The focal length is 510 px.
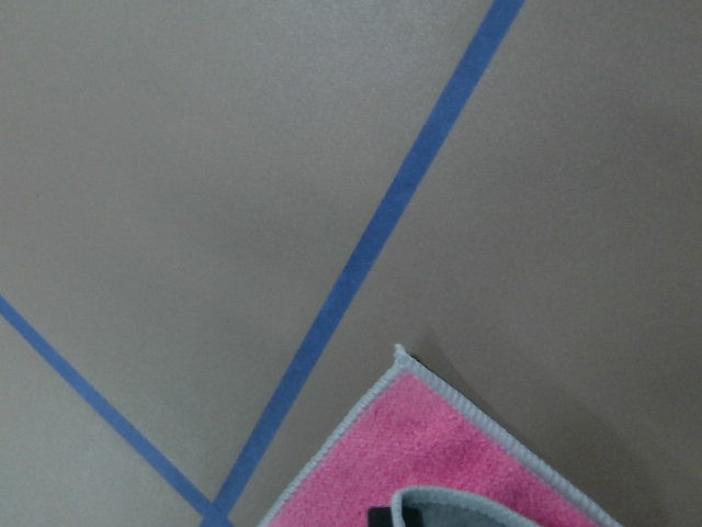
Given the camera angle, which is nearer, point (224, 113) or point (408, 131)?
point (408, 131)

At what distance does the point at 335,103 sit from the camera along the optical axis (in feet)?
0.686

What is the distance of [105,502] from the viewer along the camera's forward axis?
27.8 centimetres

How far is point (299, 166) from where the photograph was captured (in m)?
0.217

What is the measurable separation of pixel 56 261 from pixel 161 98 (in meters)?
0.114

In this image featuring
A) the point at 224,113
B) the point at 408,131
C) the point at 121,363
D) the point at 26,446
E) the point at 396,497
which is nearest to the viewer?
the point at 396,497

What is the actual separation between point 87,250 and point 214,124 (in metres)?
0.106

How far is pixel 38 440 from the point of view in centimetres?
29.9

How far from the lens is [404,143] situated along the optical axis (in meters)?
0.198

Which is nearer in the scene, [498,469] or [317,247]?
[498,469]

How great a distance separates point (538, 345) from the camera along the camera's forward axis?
183 mm

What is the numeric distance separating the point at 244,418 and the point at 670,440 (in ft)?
0.563

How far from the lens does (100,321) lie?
272 millimetres

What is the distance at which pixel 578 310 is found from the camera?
0.580 feet

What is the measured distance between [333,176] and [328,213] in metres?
0.016

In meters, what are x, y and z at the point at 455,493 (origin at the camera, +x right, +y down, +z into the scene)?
(0.037, 0.082, 0.180)

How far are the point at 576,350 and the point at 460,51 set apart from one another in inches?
4.59

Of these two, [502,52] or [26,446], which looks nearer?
[502,52]

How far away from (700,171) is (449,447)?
0.129m

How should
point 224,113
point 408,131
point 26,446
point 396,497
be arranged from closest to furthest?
point 396,497 → point 408,131 → point 224,113 → point 26,446

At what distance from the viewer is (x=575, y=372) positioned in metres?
0.178

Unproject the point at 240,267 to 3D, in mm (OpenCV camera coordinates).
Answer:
(-51, 3, 233)

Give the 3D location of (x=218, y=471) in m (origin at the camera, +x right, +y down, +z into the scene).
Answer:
(-0.064, 0.102, 0.245)
